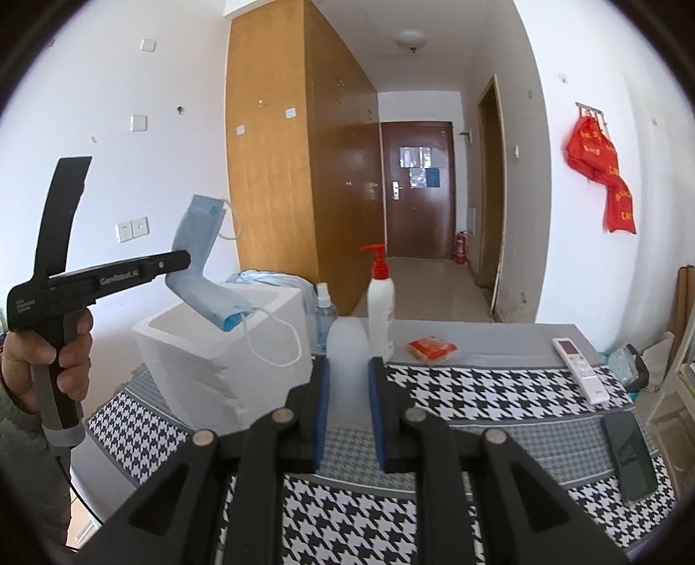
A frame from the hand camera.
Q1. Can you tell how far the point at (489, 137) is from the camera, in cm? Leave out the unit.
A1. 204.4

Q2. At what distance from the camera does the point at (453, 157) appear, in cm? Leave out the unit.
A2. 317.7

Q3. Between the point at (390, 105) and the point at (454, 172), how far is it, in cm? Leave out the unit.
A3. 135.7

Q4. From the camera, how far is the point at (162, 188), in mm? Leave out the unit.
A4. 1030

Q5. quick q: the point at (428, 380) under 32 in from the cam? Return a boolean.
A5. true

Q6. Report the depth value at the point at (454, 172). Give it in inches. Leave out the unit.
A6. 128.2

